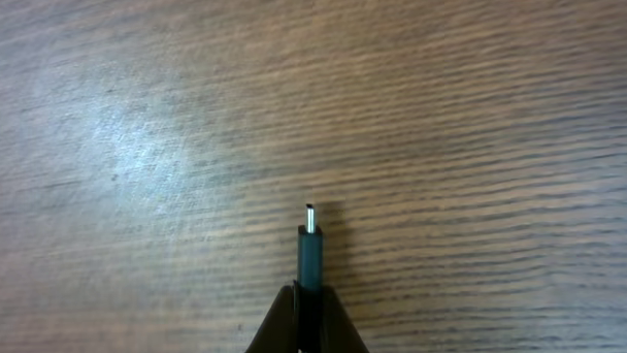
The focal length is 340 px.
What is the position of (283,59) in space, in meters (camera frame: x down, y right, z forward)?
(-0.034, -0.009, 0.097)

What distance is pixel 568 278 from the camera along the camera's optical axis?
8.8 centimetres

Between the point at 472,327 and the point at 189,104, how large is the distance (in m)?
0.10

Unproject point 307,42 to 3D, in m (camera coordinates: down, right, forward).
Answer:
(-0.038, -0.002, 0.096)

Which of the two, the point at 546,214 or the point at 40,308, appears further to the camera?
the point at 40,308

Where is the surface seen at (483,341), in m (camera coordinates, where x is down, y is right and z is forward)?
(0.046, 0.047, 0.093)

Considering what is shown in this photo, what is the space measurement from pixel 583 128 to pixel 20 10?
17.4cm

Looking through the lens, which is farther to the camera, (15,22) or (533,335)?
(15,22)

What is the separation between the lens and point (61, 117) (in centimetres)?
11.0

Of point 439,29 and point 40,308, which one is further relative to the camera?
point 40,308

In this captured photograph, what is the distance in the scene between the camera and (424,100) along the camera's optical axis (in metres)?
0.09

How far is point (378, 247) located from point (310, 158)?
32mm

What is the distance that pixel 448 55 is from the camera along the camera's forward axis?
3.54 inches

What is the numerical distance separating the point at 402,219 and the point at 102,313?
104mm

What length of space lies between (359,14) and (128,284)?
111mm

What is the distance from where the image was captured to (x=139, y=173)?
0.11m

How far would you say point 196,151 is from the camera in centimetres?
10.3

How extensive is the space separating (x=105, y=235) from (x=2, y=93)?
0.06 m

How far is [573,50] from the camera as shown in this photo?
0.09 meters

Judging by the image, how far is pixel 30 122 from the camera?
112mm

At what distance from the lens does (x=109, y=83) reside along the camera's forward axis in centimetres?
10.6
